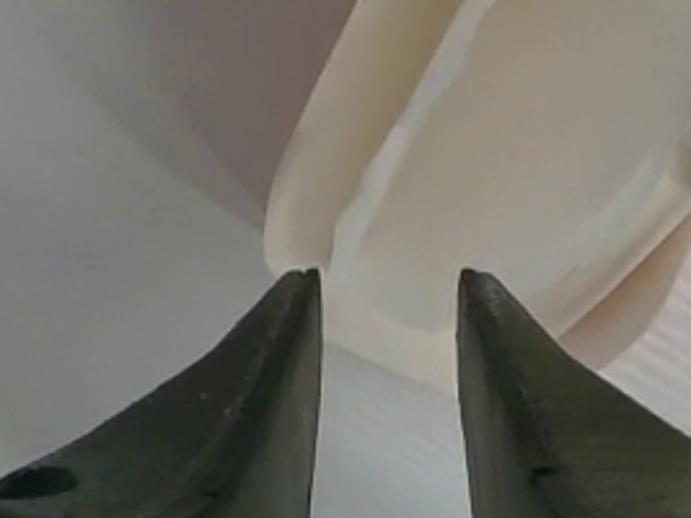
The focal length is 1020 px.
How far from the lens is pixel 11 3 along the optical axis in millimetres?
245

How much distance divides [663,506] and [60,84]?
210 mm

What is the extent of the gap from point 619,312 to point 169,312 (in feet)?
0.427

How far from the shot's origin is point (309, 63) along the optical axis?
0.245 meters

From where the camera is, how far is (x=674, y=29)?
132 millimetres

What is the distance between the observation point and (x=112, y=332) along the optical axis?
0.869ft

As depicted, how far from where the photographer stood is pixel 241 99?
0.810 ft

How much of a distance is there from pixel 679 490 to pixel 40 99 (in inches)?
8.30

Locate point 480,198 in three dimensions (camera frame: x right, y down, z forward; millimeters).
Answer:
(23, -10, 171)

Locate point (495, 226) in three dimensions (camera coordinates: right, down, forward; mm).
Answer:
(26, -6, 173)

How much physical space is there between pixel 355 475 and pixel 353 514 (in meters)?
0.011

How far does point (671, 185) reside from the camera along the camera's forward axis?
0.475 feet

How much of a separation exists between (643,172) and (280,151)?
0.120 metres

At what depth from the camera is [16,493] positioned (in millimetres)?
77

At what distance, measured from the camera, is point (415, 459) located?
26.8 cm

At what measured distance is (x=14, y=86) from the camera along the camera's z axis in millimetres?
250

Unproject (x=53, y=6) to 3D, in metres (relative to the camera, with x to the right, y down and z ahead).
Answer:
(-0.071, -0.061, 0.244)

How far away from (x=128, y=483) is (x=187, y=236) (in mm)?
181
